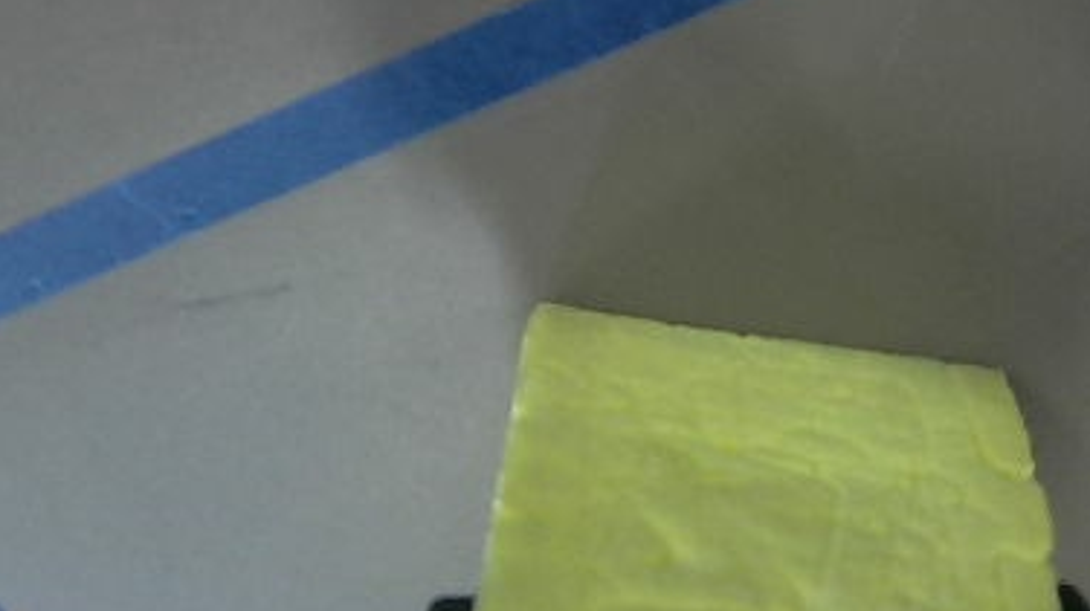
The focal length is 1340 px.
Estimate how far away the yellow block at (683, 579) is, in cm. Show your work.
Actual size ≈ 5.9 cm
Opposite edges: (485, 579), (1053, 579)
Size in pixels = 1053 − 485 = 568 px
Depth = focal length × actual size ÷ size in pixels = 1340 × 5.9 ÷ 568 = 13.9 cm
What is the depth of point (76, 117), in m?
0.159
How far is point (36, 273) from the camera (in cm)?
16.6
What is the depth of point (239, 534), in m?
0.181
